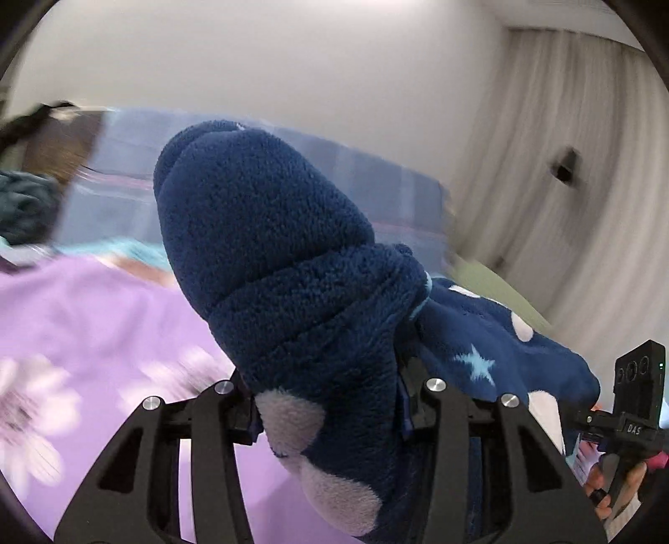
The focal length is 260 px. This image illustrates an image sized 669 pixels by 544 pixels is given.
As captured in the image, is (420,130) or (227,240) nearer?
(227,240)

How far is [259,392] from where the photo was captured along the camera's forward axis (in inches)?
2.85

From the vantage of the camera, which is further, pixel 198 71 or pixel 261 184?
pixel 198 71

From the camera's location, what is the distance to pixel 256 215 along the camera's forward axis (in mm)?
71

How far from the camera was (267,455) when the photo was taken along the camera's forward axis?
227 millimetres

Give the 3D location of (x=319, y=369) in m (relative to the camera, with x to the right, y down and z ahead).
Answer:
(-0.003, 0.028, 0.071)

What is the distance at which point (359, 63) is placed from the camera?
84.2 cm

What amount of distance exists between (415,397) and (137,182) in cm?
80.9

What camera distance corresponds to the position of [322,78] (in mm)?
826

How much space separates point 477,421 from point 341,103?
3.694 ft

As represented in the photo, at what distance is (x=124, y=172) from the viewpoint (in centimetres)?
52.7

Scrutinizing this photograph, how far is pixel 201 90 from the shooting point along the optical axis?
2.218ft

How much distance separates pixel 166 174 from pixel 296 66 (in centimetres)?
104.1

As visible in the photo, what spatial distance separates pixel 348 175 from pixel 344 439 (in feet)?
3.08

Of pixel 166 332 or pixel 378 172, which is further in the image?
pixel 378 172

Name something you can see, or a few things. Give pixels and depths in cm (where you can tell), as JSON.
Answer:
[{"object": "purple flowered bedspread", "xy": [96, 335]}, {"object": "navy fleece garment", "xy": [293, 283], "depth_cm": 7.1}]

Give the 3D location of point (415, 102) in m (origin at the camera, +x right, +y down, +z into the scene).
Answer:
(0.411, -0.838, 1.015)

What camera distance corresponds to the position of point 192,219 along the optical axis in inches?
2.82
